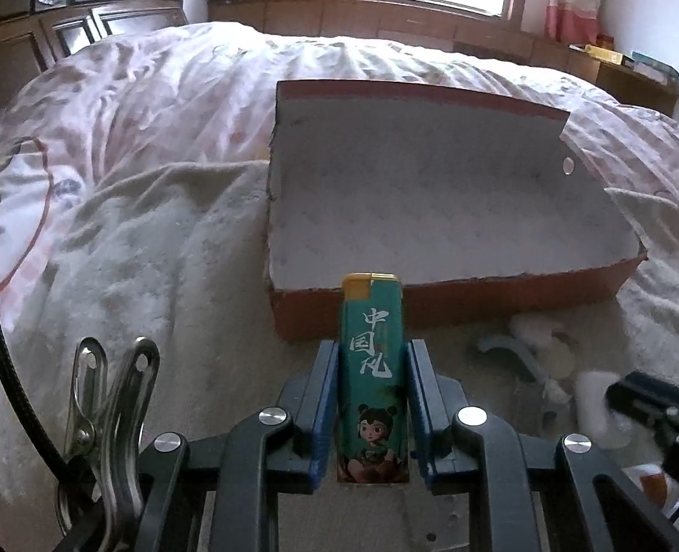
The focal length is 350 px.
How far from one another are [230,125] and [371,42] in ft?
3.383

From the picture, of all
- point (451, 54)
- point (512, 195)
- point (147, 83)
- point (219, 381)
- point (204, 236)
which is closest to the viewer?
point (219, 381)

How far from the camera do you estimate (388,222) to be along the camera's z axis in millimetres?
268

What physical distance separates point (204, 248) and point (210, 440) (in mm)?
191

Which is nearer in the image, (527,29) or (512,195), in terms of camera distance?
(512,195)

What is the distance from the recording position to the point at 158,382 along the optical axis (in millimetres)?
175

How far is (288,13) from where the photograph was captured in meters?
1.794

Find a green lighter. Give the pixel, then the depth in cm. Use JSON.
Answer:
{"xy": [373, 379], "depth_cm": 10.6}

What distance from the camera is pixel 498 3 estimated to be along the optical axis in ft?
6.552

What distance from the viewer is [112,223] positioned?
10.36 inches

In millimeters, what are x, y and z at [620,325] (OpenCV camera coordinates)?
(226, 44, 214)

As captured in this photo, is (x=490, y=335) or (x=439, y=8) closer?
(x=490, y=335)

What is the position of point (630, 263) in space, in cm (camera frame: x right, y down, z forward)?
(21.3, -0.7, 19.2)

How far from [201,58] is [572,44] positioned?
276.1 centimetres

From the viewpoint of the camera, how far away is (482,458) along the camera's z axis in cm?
6.3

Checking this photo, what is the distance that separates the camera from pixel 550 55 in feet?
6.040

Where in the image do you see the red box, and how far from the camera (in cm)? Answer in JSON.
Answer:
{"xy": [488, 296], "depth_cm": 18.7}

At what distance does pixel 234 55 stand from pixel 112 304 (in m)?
0.677

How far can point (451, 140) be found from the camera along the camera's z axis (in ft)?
0.943
